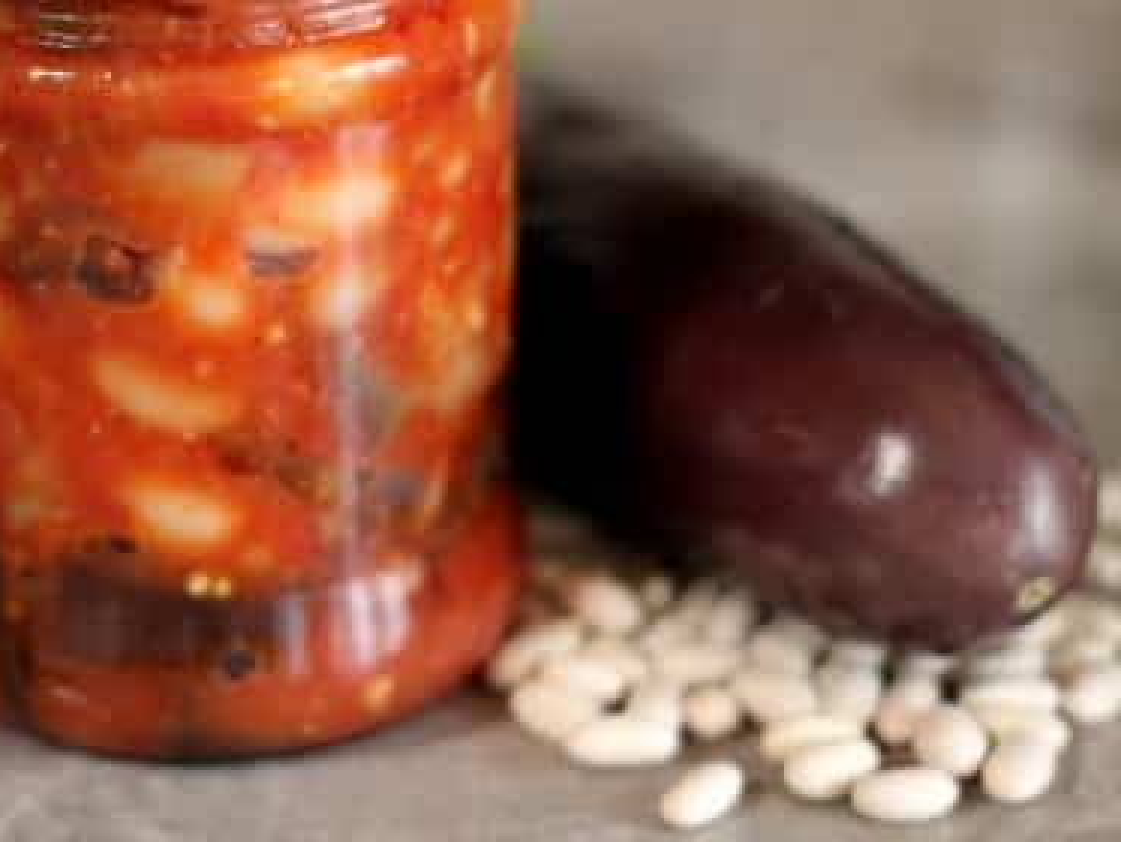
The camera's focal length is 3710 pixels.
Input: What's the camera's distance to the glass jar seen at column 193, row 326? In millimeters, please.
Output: 466 mm
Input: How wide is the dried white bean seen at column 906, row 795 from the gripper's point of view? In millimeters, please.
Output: 7 mm
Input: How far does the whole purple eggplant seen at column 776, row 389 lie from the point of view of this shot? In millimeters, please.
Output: 500 mm
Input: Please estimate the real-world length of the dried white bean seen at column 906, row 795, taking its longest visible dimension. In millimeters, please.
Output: 13 mm
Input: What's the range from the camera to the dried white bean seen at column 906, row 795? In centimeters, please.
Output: 47.2 cm
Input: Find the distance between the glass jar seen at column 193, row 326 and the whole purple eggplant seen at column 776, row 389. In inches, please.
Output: 3.4 in
